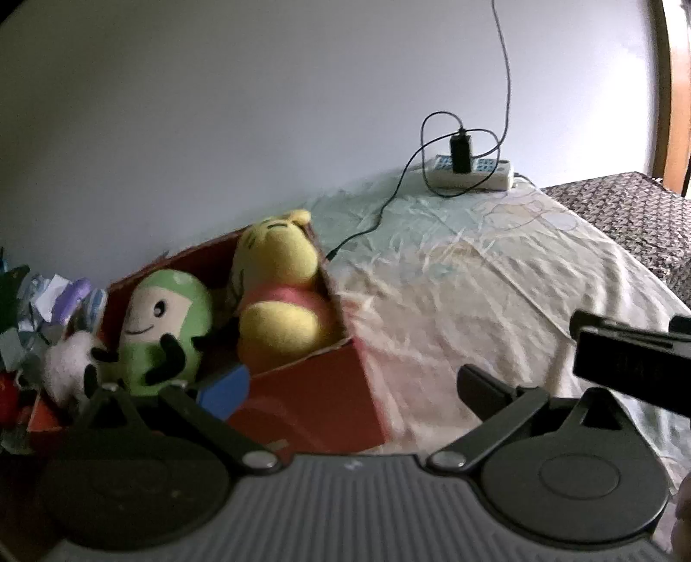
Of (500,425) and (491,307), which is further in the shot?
(491,307)

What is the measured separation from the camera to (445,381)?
0.911 ft

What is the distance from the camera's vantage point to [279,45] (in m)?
0.48

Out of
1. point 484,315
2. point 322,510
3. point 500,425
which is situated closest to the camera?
point 322,510

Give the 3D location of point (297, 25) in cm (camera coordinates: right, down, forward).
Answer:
(-11.1, -50.2, 46.1)

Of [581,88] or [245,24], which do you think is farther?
[581,88]

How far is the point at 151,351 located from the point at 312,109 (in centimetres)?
56.1

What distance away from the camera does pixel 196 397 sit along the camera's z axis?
0.09 m

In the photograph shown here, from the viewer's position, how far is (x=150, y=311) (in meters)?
0.20

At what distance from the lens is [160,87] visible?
1.511ft

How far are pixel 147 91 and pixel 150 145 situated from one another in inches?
4.77

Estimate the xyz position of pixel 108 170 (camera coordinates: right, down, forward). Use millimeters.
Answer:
(-542, -254, 518)

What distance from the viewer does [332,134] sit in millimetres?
614

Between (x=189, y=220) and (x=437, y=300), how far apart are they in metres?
0.57

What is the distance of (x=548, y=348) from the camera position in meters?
0.27

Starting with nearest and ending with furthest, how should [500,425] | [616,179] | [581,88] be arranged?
[500,425]
[581,88]
[616,179]

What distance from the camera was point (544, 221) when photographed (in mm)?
441

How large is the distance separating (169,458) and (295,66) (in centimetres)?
65.9

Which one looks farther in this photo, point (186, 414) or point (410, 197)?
point (410, 197)

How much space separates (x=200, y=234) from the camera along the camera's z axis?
0.67 metres

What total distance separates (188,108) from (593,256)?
0.75 metres

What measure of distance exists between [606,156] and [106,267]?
5.026ft

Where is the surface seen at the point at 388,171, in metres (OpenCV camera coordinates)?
(0.076, -0.257, 0.688)
